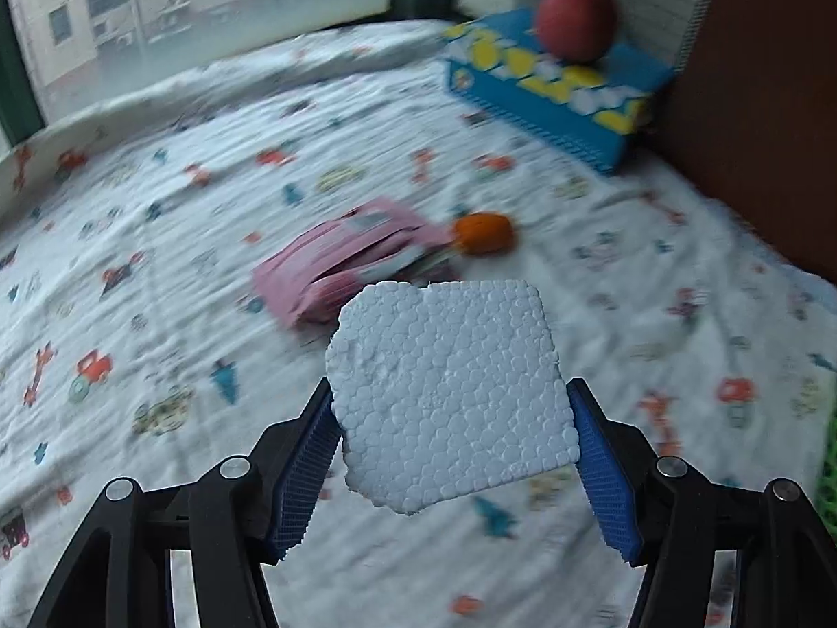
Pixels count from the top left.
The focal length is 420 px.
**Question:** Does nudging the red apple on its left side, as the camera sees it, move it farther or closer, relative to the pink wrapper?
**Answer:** Farther

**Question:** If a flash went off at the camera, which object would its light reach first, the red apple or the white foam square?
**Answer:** The white foam square

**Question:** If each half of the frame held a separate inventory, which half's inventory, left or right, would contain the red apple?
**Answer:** Right

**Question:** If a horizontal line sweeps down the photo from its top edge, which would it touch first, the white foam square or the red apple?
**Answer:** The red apple

